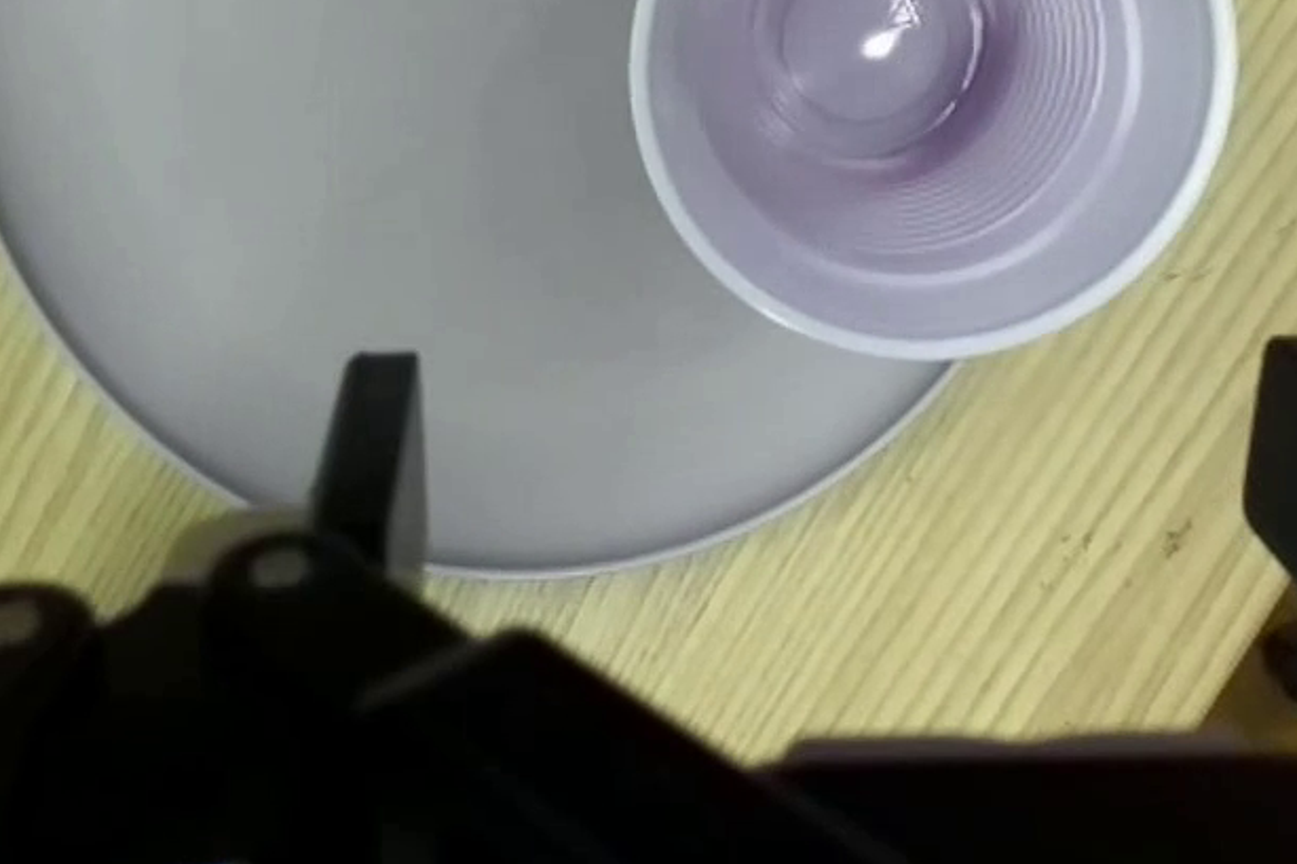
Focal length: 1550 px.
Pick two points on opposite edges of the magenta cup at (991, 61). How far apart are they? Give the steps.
Actual size ≈ 9.1 cm
Edge pixels: (630, 61), (1234, 61)
Size in pixels = 1234 - 630 = 604 px
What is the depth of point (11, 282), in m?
0.390
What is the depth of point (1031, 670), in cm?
37.6
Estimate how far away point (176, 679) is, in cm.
11.1
